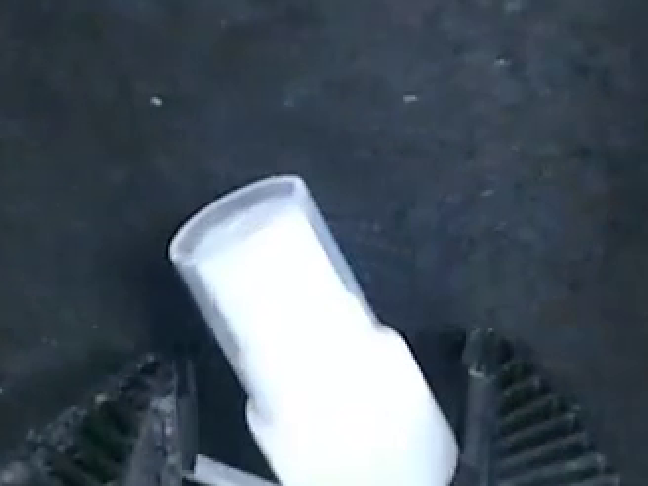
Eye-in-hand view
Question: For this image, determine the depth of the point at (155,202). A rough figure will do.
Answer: 117 mm.

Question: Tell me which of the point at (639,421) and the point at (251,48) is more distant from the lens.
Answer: The point at (639,421).

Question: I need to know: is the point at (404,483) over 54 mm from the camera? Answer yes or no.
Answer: Yes.

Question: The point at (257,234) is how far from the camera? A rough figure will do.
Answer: 112 mm.

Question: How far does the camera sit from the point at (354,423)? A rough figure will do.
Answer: 112 mm.

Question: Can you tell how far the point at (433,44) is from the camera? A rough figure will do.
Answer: 117 mm.

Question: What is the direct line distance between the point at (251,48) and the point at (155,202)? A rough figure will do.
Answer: 24 mm.

